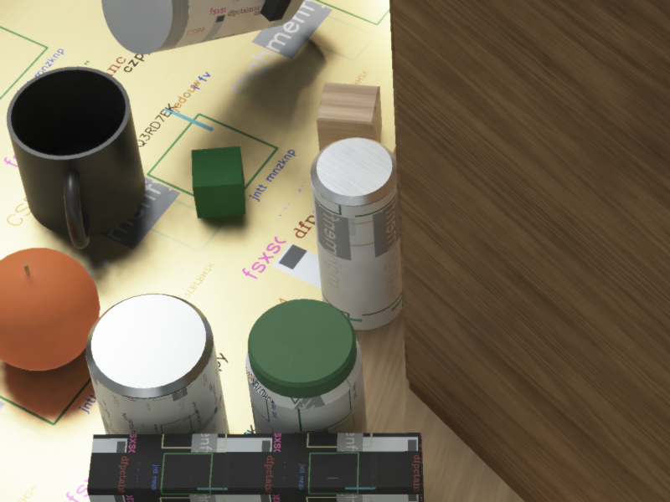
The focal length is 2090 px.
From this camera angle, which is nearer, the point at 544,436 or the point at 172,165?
the point at 544,436

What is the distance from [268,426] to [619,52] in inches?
16.10

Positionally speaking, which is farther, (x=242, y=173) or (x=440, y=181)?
(x=242, y=173)

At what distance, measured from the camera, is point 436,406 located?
128.2cm

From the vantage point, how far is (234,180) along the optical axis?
1.37 metres

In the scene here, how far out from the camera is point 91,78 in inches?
54.45

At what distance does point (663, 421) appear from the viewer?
104.2cm

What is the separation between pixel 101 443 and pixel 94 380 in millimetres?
37

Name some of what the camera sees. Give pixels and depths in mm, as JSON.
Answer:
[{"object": "mug", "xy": [70, 128], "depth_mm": 1424}, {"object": "block", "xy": [348, 113], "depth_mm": 1391}]

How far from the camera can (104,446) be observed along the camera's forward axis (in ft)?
3.90

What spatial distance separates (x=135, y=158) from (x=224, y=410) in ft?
0.68

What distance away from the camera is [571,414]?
1.13 m

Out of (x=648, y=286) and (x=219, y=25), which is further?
(x=219, y=25)

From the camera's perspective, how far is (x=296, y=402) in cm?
118.6

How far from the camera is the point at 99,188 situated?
1.36 metres

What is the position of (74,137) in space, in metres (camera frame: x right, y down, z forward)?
(-0.178, -0.078, 1.432)

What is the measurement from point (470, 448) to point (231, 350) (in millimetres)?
168

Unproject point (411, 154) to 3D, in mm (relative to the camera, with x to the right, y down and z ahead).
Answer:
(41, -52, 1114)
